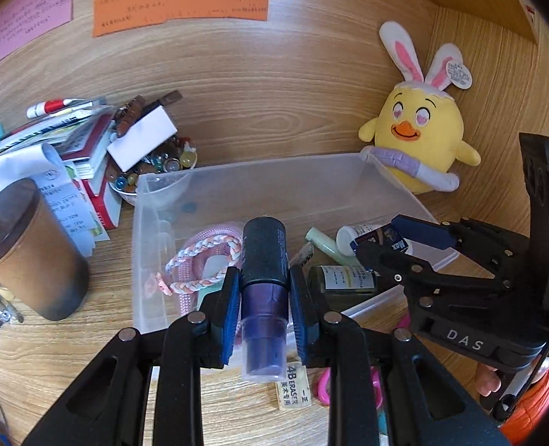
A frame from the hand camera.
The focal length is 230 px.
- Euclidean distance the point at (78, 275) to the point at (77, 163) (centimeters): 10.4
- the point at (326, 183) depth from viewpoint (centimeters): 26.6
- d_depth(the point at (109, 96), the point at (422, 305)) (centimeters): 10.7
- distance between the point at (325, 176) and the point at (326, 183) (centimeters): 1.3
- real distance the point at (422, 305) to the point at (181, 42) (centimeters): 31.7
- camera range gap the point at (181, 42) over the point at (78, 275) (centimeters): 3.4
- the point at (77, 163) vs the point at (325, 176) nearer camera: point at (77, 163)
